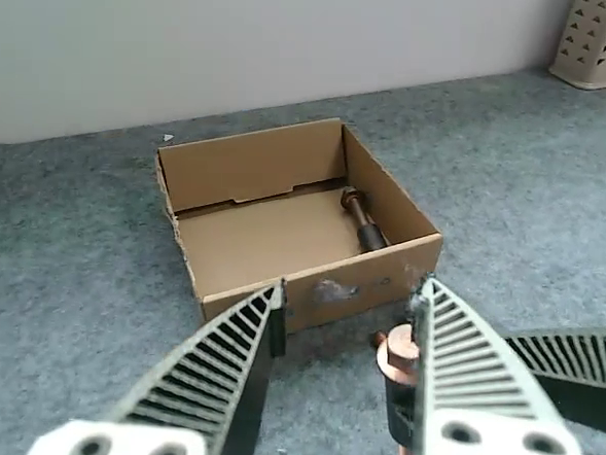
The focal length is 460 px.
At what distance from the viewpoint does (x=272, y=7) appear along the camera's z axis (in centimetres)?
44.4

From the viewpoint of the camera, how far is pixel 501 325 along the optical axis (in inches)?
11.79

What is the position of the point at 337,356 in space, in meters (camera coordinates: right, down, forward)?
(0.021, 0.078, 0.280)

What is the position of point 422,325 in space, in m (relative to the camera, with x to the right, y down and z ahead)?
(0.026, 0.022, 0.102)

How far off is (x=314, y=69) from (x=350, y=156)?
6.38 inches

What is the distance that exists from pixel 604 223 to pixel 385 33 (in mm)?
289

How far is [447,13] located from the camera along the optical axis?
0.513m

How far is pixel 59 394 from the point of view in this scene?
25.9cm

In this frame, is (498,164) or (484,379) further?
(498,164)

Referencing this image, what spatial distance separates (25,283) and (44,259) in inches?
0.88

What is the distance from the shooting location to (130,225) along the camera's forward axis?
36.2 cm

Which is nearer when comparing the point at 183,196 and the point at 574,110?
the point at 183,196

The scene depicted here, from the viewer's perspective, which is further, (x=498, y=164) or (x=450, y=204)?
(x=498, y=164)

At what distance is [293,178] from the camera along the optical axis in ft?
1.266

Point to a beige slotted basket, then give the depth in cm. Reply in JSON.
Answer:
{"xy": [604, 32], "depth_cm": 52.4}

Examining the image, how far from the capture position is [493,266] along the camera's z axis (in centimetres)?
33.9

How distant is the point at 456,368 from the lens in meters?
0.088

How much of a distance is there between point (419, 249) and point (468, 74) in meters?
0.382
